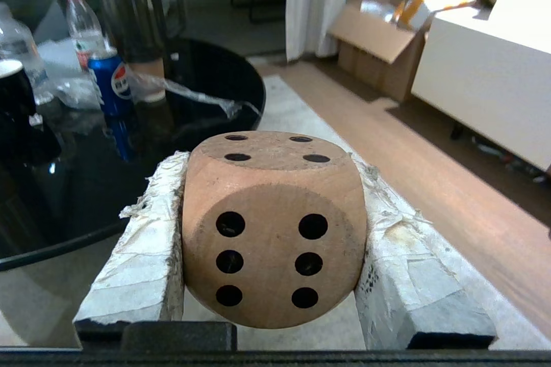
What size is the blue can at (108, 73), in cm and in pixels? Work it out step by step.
Actual size ≈ 12.0 cm
Opposite edges: (101, 50), (121, 114)
Apparent size = √((121 − 101)² + (114 − 50)²) = 67 px
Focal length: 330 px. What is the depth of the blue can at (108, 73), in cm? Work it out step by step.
Distance from the camera = focal length × actual size ÷ apparent size = 330 × 12.0 ÷ 67 = 59.1 cm
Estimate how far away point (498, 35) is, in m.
1.012
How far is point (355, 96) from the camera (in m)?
1.599
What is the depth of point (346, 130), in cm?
137.8
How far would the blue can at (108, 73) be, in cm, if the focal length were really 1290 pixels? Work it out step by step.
Distance from the camera = focal length × actual size ÷ apparent size = 1290 × 12.0 ÷ 67 = 231.0 cm
